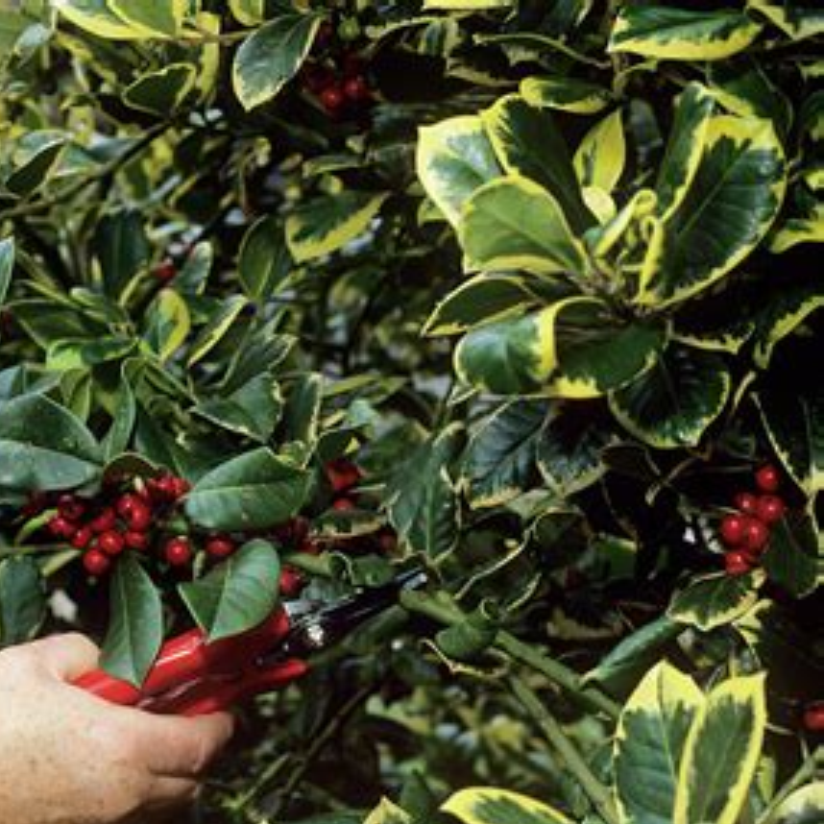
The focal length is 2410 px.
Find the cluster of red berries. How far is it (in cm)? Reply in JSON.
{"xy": [119, 522], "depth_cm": 121.6}
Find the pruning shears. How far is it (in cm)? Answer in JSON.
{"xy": [246, 655], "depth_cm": 119.3}
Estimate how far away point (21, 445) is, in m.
1.161
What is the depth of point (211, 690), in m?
1.210
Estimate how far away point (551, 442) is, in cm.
112.5
